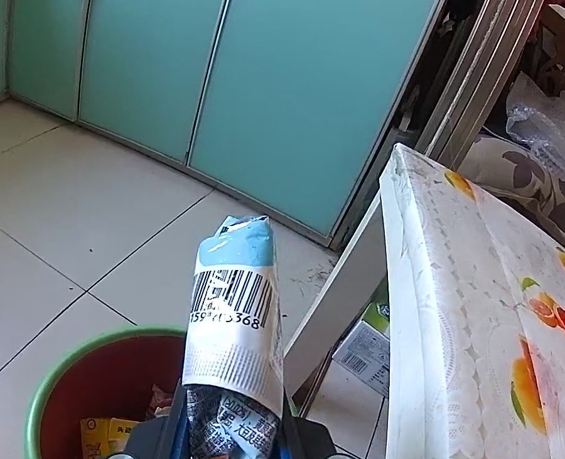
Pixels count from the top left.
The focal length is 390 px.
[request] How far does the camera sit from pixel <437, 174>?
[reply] 0.353 meters
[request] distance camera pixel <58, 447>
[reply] 0.277 meters
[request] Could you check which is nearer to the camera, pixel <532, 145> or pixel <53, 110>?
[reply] Pixel <532, 145>
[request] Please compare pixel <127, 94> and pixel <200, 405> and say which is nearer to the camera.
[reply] Pixel <200, 405>
